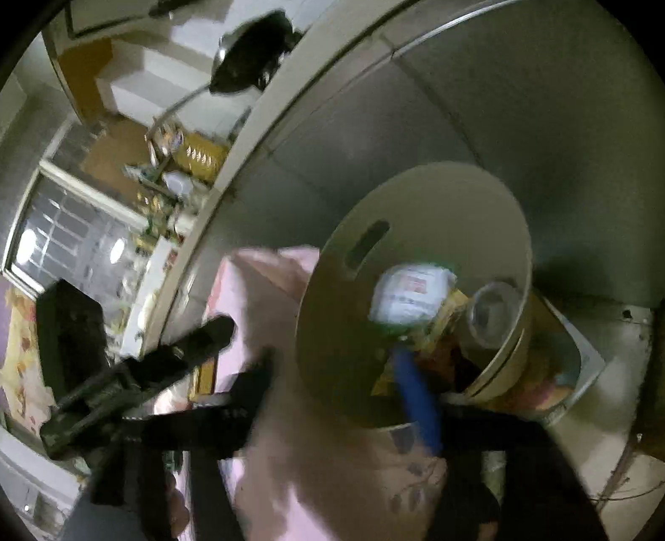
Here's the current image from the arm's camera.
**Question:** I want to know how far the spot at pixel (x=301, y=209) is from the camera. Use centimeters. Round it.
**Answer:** 71 cm

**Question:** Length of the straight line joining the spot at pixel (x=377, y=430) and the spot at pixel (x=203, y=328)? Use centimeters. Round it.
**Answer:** 11 cm

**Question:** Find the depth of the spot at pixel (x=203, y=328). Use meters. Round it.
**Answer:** 0.13 m

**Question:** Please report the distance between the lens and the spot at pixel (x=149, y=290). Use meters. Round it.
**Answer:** 1.08 m

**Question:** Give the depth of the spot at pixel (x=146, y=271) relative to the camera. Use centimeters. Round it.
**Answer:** 109 cm

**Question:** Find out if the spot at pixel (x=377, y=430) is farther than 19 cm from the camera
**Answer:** No

